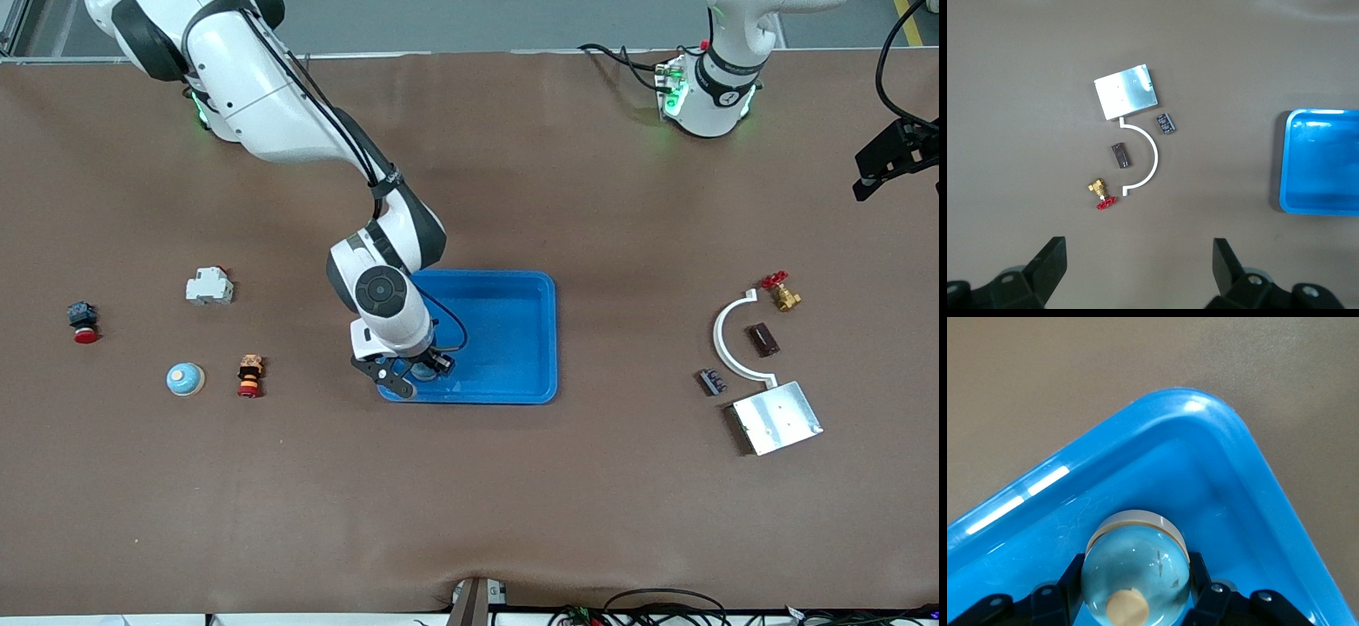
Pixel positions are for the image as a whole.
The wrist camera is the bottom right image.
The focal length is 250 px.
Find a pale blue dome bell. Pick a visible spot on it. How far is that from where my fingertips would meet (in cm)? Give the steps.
Where the fingertips would meet: at (1138, 563), depth ≈ 16.4 cm
Pale blue dome bell: at (1136, 569), depth ≈ 11.7 cm
Forward = object depth - fingertip depth = 11.7 - 16.4 = -4.7 cm
Right of the fingertips ≈ 0.2 cm
Down from the fingertips ≈ -1.4 cm
Total distance = √(forward² + right² + down²) = √((-4.7)² + 0.2² + (-1.4)²) = 4.9 cm
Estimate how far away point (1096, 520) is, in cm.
15.6
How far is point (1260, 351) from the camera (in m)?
0.14
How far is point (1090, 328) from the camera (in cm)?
14.2
